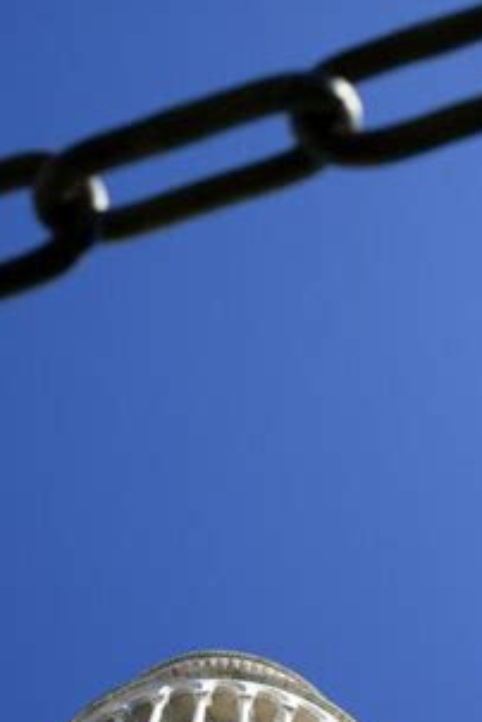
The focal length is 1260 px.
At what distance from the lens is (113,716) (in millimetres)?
29955

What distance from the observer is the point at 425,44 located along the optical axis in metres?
2.07

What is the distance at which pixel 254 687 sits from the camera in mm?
30701

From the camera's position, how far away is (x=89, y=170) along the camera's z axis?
2.11 metres

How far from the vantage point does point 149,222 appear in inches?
86.0

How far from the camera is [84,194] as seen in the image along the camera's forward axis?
2.13 metres

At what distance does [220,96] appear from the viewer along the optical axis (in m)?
2.07
